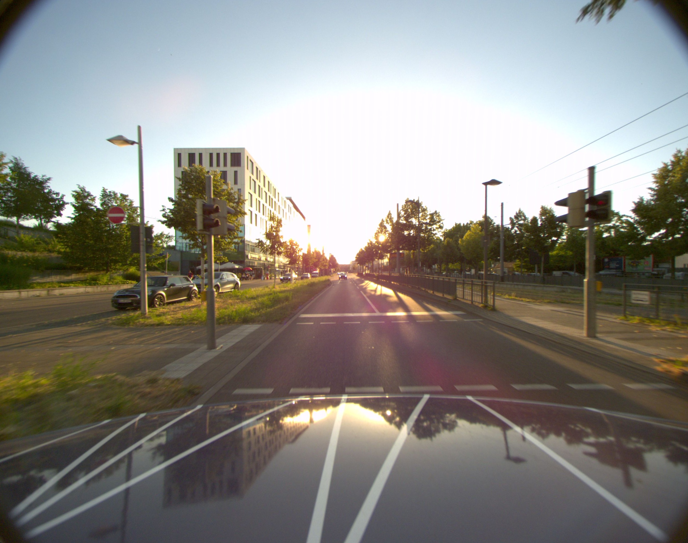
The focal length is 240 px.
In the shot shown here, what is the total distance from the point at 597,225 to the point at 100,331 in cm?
1292

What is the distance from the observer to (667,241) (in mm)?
20113

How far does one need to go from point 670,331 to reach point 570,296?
9.42 m

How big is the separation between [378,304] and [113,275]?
24547 mm

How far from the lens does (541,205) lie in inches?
813

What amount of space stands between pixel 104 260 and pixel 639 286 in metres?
35.4

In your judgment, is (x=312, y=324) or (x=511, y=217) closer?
(x=312, y=324)

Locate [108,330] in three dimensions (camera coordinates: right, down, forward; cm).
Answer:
(-716, 169, 730)

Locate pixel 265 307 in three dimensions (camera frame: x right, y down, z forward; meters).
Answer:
(-3.26, 1.36, 9.83)

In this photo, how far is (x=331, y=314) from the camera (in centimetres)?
954

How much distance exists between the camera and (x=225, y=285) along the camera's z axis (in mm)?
15972

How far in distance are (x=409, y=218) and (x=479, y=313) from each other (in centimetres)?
1293

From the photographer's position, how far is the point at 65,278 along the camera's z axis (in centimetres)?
1799

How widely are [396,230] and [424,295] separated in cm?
839

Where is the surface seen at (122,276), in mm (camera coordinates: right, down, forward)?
(-20804, 181, 22571)

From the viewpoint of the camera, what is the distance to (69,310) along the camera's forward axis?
10.8 metres

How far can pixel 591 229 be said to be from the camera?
16.0 ft

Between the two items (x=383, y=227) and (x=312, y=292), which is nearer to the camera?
(x=312, y=292)

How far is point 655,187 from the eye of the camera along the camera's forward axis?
2112 centimetres

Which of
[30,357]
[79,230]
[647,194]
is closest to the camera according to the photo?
[30,357]

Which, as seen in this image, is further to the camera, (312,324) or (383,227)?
(383,227)

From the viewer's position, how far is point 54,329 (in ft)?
24.2

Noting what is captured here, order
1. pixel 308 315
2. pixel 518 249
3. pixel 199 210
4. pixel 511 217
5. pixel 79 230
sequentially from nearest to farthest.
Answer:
pixel 199 210, pixel 308 315, pixel 79 230, pixel 511 217, pixel 518 249
